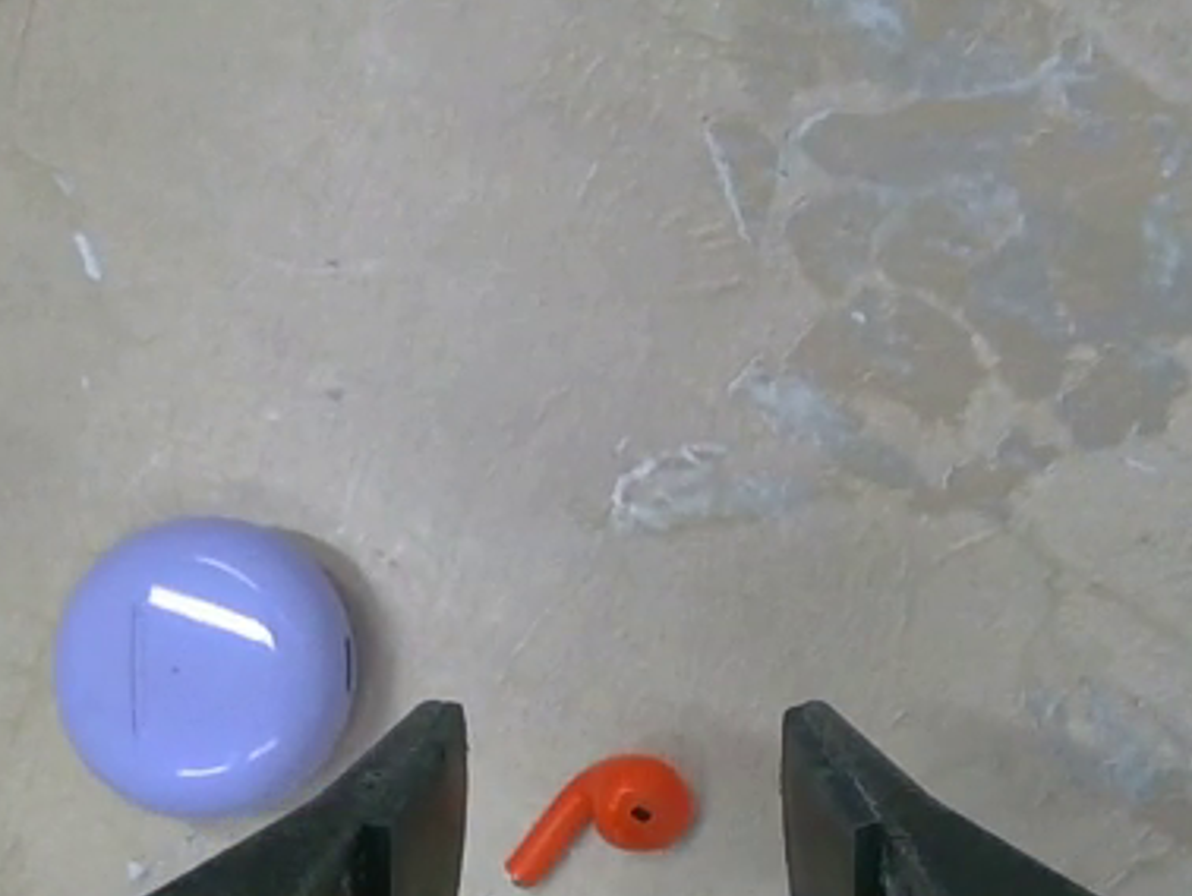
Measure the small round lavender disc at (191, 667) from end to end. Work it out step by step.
Physical span: about 4.9 cm
Endpoints: (55, 667), (354, 667)
Span in the image = 354 - 55 = 299 px
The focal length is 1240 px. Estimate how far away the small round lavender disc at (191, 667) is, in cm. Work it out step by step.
Distance from the camera = focal length * physical span / span in the image = 1240 * 4.9 / 299 = 20.3 cm
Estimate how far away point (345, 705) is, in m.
0.199
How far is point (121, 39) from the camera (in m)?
0.220
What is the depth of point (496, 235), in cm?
21.0
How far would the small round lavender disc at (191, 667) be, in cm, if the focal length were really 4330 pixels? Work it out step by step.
Distance from the camera = focal length * physical span / span in the image = 4330 * 4.9 / 299 = 71.0 cm
